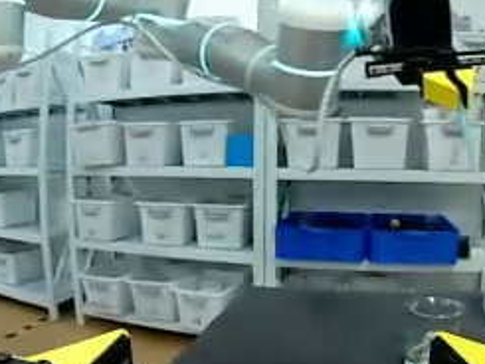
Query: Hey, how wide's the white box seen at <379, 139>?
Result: 24.6 cm
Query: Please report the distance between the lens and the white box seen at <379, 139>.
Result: 185.1 cm
